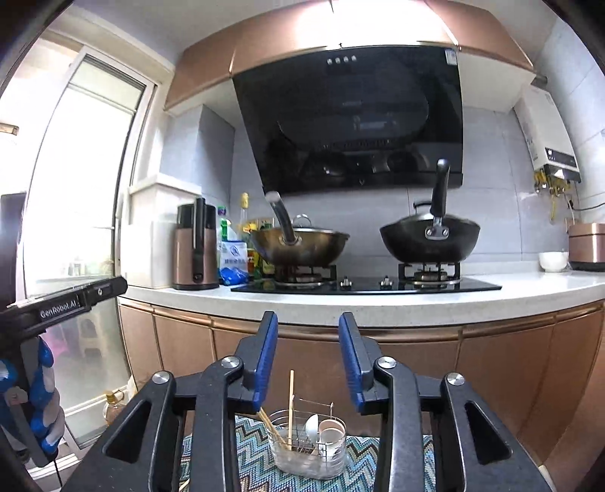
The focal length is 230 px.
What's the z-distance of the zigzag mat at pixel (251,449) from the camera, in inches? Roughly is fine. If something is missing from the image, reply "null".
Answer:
15 inches.
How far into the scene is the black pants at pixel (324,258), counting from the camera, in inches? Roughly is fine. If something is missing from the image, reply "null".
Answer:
null
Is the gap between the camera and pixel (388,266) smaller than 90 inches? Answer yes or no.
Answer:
Yes.
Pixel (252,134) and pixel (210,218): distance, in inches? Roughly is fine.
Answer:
18 inches.
